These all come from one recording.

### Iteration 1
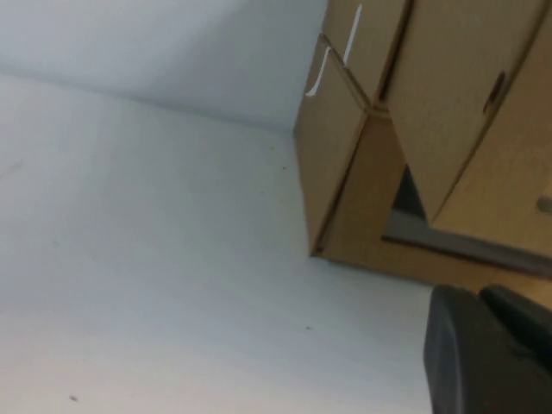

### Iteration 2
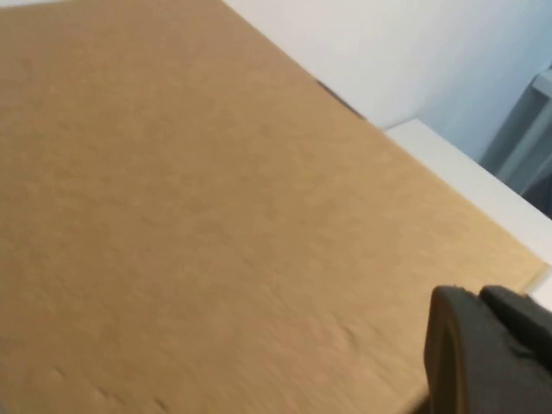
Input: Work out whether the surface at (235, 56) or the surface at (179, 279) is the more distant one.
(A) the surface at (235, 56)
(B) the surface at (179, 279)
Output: A
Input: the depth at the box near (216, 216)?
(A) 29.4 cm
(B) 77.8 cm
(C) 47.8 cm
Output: A
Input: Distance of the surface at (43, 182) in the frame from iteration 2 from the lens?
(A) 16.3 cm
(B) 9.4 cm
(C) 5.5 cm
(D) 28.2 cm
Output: D
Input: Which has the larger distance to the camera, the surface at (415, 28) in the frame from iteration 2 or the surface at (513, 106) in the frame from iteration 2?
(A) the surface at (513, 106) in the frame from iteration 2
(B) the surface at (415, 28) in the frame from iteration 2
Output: A
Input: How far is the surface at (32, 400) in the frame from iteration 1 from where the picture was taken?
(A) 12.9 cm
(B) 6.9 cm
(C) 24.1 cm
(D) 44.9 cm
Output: C
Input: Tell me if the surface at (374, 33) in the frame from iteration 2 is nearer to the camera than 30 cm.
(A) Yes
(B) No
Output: B
